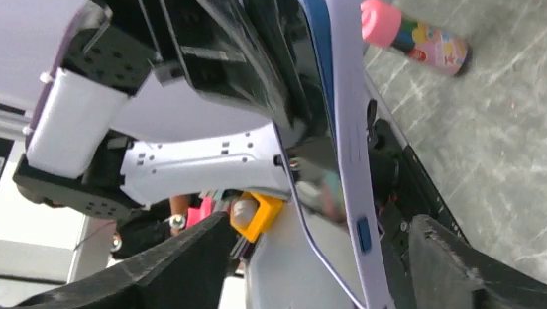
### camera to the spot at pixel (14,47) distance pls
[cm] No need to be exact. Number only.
72

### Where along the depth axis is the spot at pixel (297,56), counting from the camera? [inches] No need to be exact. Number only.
7

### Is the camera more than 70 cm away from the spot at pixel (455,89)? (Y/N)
N

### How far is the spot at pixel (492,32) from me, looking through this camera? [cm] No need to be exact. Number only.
42

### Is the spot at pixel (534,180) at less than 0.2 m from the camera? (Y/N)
N

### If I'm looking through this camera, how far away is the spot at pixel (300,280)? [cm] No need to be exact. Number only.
72

